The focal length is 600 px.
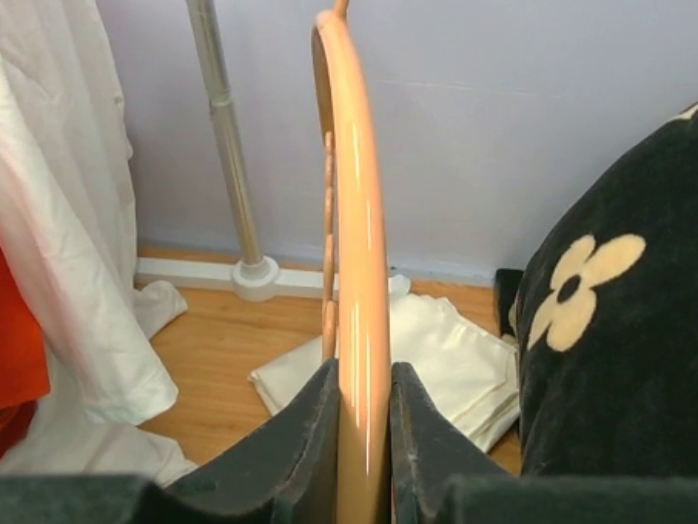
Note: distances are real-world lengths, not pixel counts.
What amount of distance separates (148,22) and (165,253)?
0.952 ft

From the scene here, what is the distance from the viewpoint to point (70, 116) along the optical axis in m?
0.417

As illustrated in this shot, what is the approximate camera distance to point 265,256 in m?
0.804

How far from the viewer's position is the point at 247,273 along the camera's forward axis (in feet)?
2.396

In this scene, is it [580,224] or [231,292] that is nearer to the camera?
[580,224]

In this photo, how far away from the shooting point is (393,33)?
2.056 feet

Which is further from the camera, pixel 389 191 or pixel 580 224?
pixel 389 191

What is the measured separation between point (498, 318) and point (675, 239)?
1.120ft

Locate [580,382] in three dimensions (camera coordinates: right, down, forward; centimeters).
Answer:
(14.0, 7.3, 34.9)

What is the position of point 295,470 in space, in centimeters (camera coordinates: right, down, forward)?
(-0.7, 2.9, 8.1)

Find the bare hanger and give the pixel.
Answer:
(356, 164)

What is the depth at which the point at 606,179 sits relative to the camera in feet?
1.669

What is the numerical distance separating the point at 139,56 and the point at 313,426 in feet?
2.289

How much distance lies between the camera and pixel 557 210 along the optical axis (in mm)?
698

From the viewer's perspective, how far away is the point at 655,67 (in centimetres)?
58.3

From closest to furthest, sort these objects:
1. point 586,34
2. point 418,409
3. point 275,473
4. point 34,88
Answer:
point 275,473, point 418,409, point 34,88, point 586,34

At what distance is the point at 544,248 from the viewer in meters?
0.545

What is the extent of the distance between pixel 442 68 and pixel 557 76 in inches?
4.63
